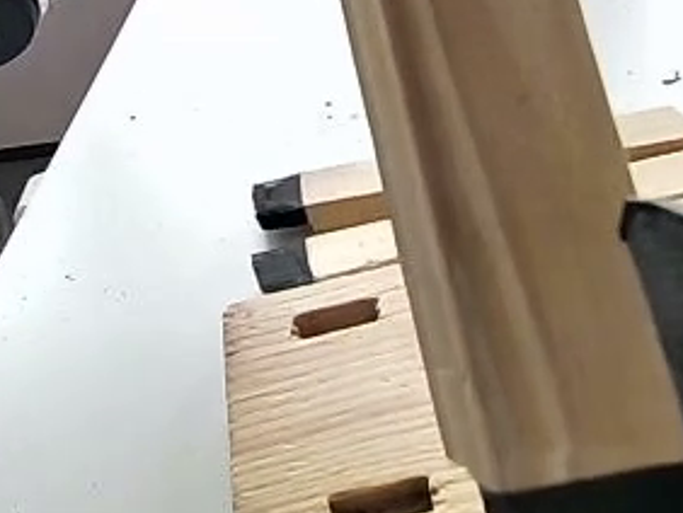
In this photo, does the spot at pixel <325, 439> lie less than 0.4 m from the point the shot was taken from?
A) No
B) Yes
B
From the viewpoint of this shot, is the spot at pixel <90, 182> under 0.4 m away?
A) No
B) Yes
A
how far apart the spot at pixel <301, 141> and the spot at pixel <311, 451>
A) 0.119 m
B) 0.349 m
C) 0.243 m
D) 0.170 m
C
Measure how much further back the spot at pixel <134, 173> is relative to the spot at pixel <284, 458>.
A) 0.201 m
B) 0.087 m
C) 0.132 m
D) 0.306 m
A
